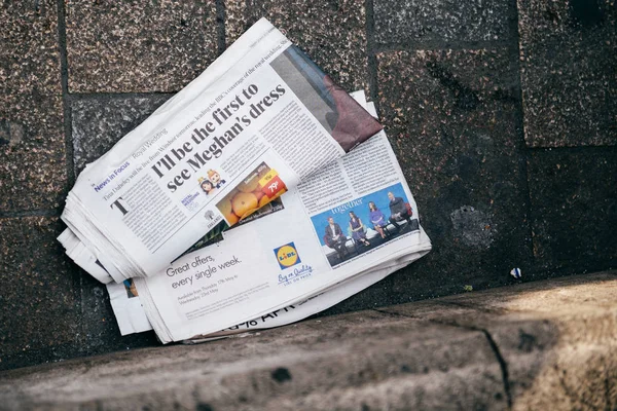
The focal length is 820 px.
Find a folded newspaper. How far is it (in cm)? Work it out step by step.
Position in the image: (244, 201)
Opposite edges: (77, 263), (389, 146)
Apparent span = sqrt((389 - 77)^2 + (263 - 146)^2) = 333 px
Physical span: about 34.9 cm
Distance from the camera = focal length * physical span / apparent span = 820 * 34.9 / 333 = 85.9 cm
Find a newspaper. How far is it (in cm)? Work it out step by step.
Position in the image: (213, 157)
Opposite edges: (71, 253), (327, 77)
Apparent span = sqrt((327 - 71)^2 + (253 - 77)^2) = 311 px
Physical span: about 32.2 cm
Distance from the camera = focal length * physical span / apparent span = 820 * 32.2 / 311 = 84.9 cm
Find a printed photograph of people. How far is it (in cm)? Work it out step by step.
Position in the image: (364, 224)
Opposite edges: (321, 241), (411, 204)
Apparent span = sqrt((411 - 321)^2 + (241 - 204)^2) = 97 px
Physical span: about 10.6 cm
Distance from the camera = focal length * physical span / apparent span = 820 * 10.6 / 97 = 89.6 cm
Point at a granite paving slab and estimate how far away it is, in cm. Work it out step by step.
Position in the image: (456, 170)
Opposite edges: (451, 52), (460, 291)
Apparent span = sqrt((460 - 451)^2 + (291 - 52)^2) = 239 px
Physical span: about 26.9 cm
Distance from the camera = focal length * physical span / apparent span = 820 * 26.9 / 239 = 92.3 cm
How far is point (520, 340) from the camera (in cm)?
70.0
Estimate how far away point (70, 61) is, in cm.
85.4
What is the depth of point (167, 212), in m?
0.84
